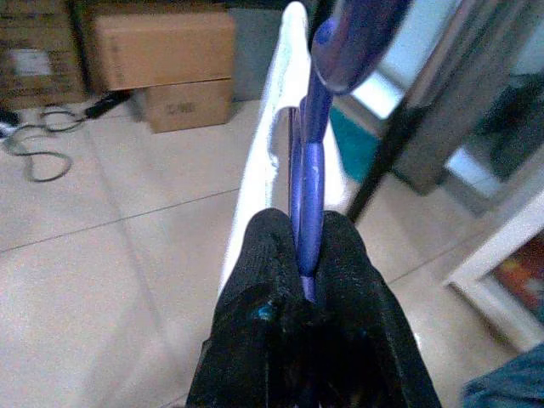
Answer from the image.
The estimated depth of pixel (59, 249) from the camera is 95 cm.
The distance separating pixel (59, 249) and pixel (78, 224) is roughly 9 cm.
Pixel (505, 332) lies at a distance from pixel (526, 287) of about 15 cm.
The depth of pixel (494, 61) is 101 cm.
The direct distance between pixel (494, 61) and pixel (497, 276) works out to 65 cm.
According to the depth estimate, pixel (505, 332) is 98 cm from the camera.
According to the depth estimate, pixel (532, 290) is 101 cm from the camera.
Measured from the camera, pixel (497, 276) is 105 cm away.
